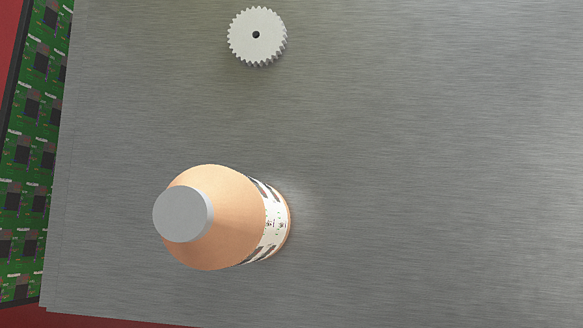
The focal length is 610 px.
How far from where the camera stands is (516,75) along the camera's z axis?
1.566 ft

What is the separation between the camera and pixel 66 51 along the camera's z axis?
79.7 centimetres

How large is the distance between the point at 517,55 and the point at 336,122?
151 millimetres

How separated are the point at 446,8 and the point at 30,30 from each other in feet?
1.601

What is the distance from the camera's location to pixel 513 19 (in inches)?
19.00

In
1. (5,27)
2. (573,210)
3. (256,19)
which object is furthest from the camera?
(5,27)

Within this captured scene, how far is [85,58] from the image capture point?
1.748 ft

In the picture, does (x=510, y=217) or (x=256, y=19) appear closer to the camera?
(x=510, y=217)

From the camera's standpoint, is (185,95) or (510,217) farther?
(185,95)

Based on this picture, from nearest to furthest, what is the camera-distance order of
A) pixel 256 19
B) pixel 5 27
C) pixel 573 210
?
pixel 573 210 < pixel 256 19 < pixel 5 27

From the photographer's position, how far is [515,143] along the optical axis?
18.57 inches

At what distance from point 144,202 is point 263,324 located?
141mm

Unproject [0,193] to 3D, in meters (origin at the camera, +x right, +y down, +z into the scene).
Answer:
(-0.337, 0.034, 0.707)

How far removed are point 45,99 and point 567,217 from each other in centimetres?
61.4

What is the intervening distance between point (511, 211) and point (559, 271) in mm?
55

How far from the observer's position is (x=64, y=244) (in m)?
0.516

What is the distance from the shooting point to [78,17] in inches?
21.18

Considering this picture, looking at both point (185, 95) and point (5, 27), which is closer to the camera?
point (185, 95)

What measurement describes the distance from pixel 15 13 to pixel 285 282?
41.80 inches

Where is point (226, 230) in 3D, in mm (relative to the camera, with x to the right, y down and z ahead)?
(-37, 38, 346)

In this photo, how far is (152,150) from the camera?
514 mm

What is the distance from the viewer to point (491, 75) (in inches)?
18.90

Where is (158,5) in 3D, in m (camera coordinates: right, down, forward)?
(-0.115, -0.137, 0.529)
